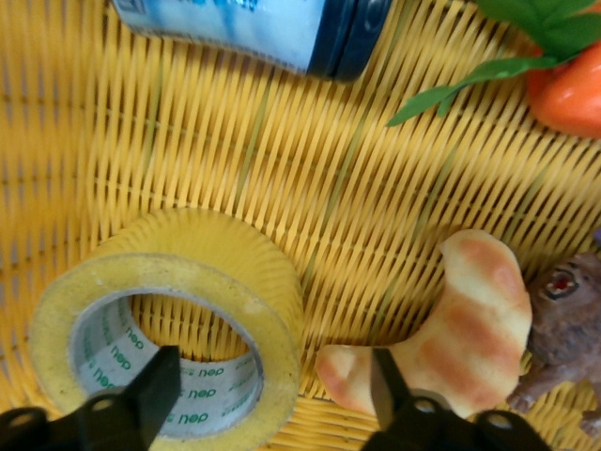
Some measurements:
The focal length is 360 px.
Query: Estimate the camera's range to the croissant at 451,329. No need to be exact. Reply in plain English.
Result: Its depth is about 17 cm.
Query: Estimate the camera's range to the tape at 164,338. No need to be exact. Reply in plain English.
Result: Around 20 cm.
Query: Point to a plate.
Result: The camera can't see the plate from here.
